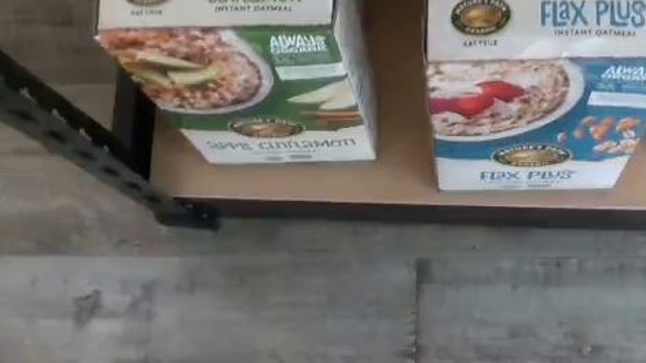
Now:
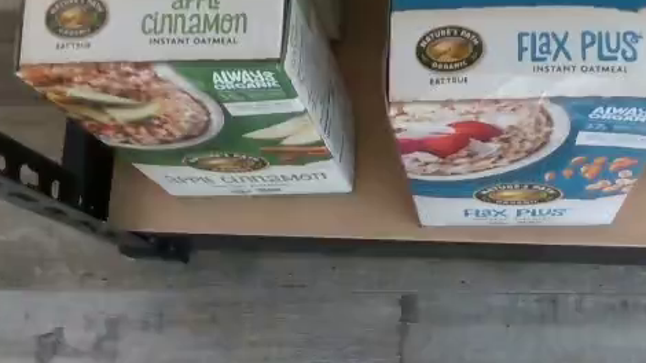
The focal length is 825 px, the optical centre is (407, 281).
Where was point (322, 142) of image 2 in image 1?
[356, 107]
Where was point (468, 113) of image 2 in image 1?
[496, 72]
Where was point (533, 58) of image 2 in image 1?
[555, 23]
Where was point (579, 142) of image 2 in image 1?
[590, 102]
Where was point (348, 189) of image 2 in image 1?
[372, 156]
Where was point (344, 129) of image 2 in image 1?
[372, 99]
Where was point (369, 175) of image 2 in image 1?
[390, 145]
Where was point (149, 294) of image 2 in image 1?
[180, 260]
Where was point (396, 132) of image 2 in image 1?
[431, 91]
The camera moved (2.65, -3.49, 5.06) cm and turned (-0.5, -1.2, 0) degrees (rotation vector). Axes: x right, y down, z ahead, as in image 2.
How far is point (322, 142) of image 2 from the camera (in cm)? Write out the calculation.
In image 1: (356, 107)
Lens distortion: small
With the camera's turn undone = (356, 107) rotated by (0.5, 1.2, 0) degrees = (373, 100)
Shift in x = 373 - 322 = 51 px
Pixels from centre = 373 - 407 = -34 px
Depth = (focal length × move right - pixels from centre × move ahead) / shift = (825 × 2.65 - (-34) × 5.06) / 51 = (2186.25 - (-172.04)) / 51 = 2358.29 / 51 = 46.2 cm
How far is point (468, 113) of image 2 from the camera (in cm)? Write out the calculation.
In image 1: (496, 72)
Lens distortion: small
With the camera's turn undone = (496, 72) rotated by (0.5, 1.2, 0) degrees = (514, 64)
Shift in y = 64 - 113 = -49 px
Pixels from centre = 64 - 281 = -217 px
Depth = (focal length × move down - pixels from centre × move ahead) / shift = (825 × (-3.49) - (-217) × 5.06) / (-49) = (-2879.25 - (-1098.02)) / (-49) = -1781.23 / (-49) = 36.4 cm
